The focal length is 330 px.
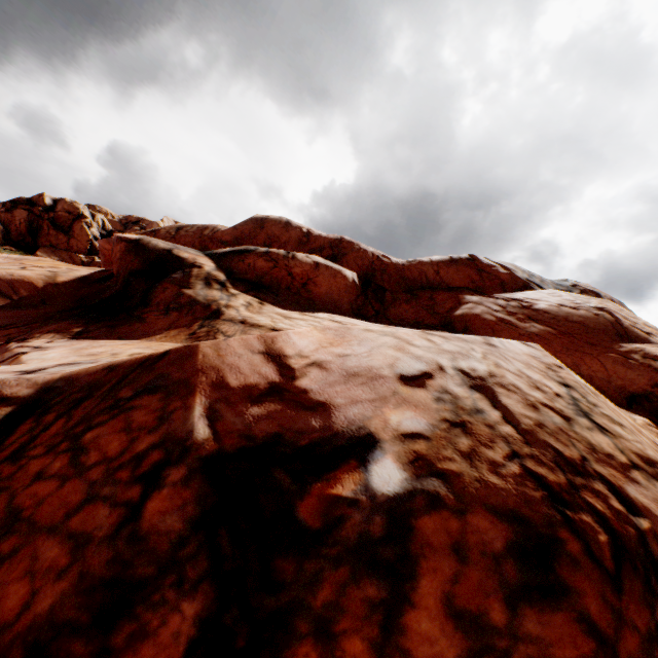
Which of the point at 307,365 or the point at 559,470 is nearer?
the point at 559,470

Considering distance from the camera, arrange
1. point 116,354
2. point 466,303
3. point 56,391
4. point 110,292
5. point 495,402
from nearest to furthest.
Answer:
1. point 495,402
2. point 56,391
3. point 116,354
4. point 110,292
5. point 466,303

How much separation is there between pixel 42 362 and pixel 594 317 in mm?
18757

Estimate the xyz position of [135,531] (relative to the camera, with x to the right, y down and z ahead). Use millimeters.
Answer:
(-1535, 1600, 2605)

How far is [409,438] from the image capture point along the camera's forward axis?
11.2ft

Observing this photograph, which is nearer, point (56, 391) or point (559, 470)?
point (559, 470)

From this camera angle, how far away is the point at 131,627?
247cm

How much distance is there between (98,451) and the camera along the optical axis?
3225 mm

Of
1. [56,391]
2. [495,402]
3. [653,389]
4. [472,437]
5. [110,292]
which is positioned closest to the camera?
[472,437]

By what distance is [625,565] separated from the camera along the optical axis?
2750 mm

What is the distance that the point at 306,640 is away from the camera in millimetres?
2645

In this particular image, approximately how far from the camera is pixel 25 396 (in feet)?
15.5

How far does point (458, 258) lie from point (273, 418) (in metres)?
17.9

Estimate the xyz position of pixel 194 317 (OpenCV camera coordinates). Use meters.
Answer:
(-4.27, -0.38, 10.48)

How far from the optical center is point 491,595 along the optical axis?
2.56 m

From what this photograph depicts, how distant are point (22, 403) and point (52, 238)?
235 feet

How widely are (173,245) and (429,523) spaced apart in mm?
15512

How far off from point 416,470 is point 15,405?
5.40m

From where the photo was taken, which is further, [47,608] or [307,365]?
[307,365]

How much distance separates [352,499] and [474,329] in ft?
42.4

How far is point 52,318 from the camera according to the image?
12.0 metres

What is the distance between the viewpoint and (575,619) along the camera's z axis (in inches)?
96.7

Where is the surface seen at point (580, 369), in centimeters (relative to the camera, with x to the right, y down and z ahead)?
(912, 147, 1194)
